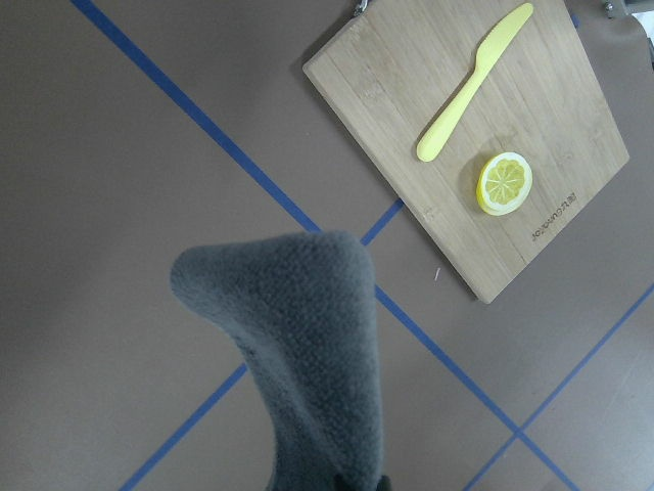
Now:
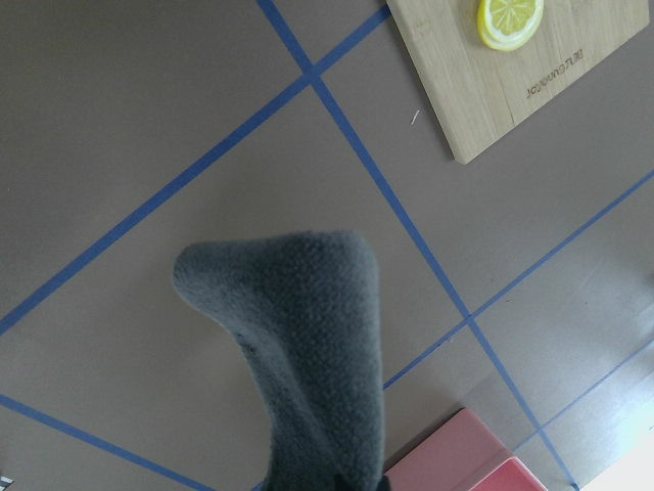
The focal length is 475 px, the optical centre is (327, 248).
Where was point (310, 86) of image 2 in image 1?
hidden
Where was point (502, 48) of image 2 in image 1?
[502, 213]
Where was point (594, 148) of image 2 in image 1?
[605, 263]
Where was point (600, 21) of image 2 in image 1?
[585, 169]
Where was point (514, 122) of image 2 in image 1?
[526, 261]
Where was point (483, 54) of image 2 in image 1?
[488, 218]
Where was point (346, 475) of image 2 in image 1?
on the gripper
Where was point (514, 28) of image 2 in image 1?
[510, 197]
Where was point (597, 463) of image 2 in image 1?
out of view
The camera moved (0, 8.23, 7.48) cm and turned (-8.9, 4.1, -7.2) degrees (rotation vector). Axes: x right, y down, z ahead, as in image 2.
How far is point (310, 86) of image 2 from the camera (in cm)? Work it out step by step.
Match in image 1: hidden, so can't triangulate
Depth by eye ~ 39.2 cm
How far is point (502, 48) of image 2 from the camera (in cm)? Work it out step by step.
Match in image 1: (502, 213)
Lens distortion: small
Corrected for the turn = (502, 213) rotated by (8.9, -4.1, 7.2) degrees = (475, 160)
Shift in y = 160 - 48 = 112 px
Pixels from centre = 160 - 248 = -88 px
Depth = (focal length * move down - pixels from centre * move ahead) / shift = (475 * 8.23 - (-88) * 7.48) / 112 = (3909.25 - (-658.24)) / 112 = 4567.49 / 112 = 40.8 cm
